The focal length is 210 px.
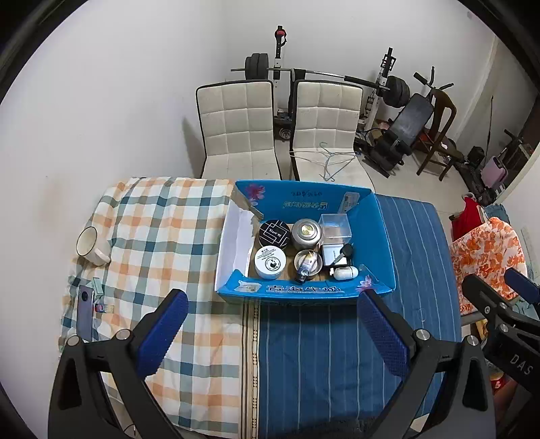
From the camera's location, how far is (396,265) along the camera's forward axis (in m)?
0.488

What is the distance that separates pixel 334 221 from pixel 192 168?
3.856 ft

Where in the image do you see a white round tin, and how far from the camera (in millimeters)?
(270, 262), 445 millimeters

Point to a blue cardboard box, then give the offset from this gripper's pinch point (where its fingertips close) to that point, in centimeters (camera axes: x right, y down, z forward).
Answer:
(378, 230), offset (24.0, -3.4, 29.2)

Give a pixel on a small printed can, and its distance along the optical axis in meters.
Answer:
(275, 233), 0.494 meters

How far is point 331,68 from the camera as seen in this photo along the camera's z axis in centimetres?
152.7

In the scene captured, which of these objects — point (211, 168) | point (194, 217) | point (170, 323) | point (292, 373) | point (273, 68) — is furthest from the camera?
point (273, 68)

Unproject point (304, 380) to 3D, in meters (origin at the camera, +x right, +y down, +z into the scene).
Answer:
(0.070, 0.322, 0.354)

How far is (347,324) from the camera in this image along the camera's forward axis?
41.7cm

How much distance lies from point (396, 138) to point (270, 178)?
4.325ft

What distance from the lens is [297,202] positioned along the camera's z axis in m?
0.503

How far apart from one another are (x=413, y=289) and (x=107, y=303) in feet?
2.762

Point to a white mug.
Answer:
(88, 244)

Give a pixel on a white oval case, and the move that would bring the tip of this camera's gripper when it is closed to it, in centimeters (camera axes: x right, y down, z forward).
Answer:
(344, 272), offset (16.1, 5.9, 30.0)

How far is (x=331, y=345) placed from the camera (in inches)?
15.47

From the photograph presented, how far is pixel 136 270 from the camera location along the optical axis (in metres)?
0.464

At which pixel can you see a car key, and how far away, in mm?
(343, 253), 459 mm

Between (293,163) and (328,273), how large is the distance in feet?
2.676

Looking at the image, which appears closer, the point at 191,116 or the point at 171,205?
the point at 171,205

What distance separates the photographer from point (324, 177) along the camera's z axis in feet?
3.476

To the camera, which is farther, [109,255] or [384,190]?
[384,190]

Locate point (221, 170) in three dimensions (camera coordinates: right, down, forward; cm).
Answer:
(-28.1, -33.3, 109.6)

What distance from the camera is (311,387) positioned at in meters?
0.344
